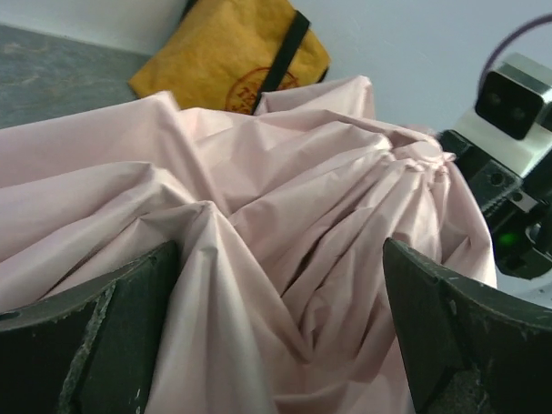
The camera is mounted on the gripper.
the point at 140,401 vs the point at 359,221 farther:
The point at 359,221.
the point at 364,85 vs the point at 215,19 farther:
The point at 215,19.
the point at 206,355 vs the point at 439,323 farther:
The point at 206,355.
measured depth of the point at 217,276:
11.9 cm.
